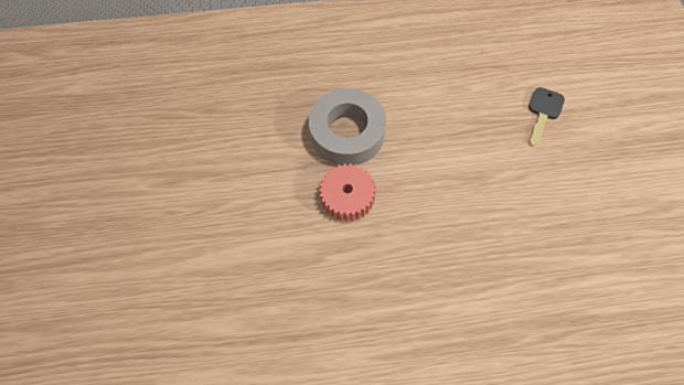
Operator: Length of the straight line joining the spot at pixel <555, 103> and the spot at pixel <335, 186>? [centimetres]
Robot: about 20.0 cm
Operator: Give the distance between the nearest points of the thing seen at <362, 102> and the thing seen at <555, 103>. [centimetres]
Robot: about 11.7 cm
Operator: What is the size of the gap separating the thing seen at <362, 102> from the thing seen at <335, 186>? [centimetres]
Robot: about 0.6 cm
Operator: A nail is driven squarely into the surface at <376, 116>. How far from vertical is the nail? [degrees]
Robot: about 0°
